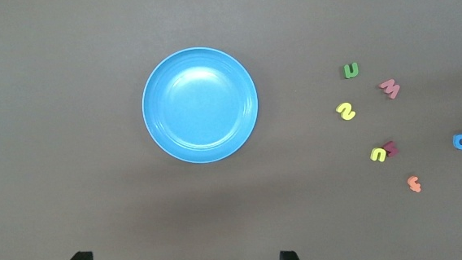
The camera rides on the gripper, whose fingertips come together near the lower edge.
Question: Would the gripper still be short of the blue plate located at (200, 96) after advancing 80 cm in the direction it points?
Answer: no

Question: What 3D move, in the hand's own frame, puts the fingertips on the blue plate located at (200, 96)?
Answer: left by 0.3 cm, up by 10.2 cm, forward by 40.0 cm

